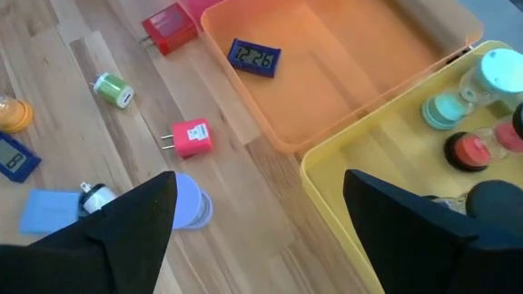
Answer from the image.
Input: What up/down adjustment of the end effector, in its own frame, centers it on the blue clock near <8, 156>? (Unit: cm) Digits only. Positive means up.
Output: -9.1
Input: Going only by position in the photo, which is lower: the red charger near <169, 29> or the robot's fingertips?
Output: the robot's fingertips
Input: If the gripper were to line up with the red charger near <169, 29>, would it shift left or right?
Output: left
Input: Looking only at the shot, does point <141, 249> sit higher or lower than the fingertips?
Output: lower
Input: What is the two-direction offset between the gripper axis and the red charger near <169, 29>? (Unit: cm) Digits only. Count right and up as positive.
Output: (-9.8, 4.5)
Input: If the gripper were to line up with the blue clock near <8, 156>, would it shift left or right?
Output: left
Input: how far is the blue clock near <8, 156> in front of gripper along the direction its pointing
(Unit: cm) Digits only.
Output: 20.9
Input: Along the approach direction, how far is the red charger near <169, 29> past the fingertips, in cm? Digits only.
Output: 29.8
